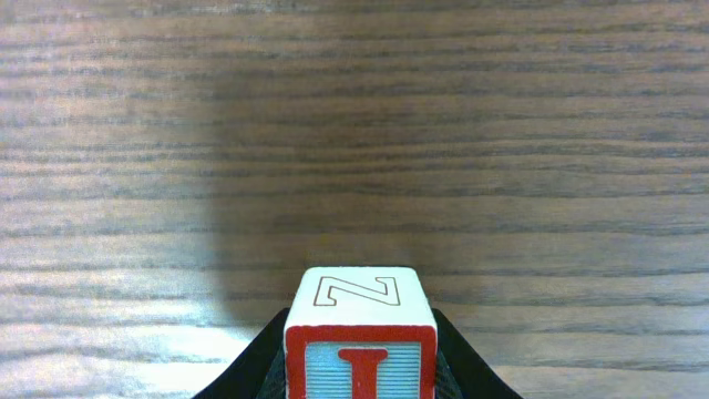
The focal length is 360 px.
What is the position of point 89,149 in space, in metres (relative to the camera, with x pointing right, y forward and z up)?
(-0.070, 0.093, 0.013)

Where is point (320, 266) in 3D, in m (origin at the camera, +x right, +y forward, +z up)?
(-0.010, 0.100, -0.019)

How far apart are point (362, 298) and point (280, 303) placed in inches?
1.31

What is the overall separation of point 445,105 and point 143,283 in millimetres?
96

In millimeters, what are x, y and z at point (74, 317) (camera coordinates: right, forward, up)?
(-80, 101, -34)

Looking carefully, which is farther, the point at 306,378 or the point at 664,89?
the point at 664,89

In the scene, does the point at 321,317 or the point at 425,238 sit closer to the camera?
the point at 321,317

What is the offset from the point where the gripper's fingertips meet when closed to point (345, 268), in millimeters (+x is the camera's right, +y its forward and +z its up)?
(-2, 3, 15)

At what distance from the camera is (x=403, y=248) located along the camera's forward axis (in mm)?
100

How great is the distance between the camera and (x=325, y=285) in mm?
86

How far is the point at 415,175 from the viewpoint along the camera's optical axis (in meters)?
0.097

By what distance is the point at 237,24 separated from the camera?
8.9cm

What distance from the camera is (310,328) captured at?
70 millimetres

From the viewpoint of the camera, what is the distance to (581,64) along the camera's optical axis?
0.304 feet

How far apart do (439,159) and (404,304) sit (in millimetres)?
40

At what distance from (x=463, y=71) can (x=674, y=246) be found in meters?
0.079

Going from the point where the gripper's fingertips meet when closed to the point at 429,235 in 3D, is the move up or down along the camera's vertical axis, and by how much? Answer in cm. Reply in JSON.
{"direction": "up", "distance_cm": 2.4}

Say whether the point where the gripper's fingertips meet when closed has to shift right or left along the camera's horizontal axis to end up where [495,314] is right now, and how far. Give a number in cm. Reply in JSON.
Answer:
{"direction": "right", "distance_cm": 4.1}

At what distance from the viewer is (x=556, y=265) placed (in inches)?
4.03

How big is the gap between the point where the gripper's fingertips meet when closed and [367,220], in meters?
0.029

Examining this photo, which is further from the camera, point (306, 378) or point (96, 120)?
point (96, 120)

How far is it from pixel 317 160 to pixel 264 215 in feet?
0.069

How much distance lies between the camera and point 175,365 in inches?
4.12

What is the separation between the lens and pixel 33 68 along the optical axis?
0.089 m

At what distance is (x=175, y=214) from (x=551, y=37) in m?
0.109
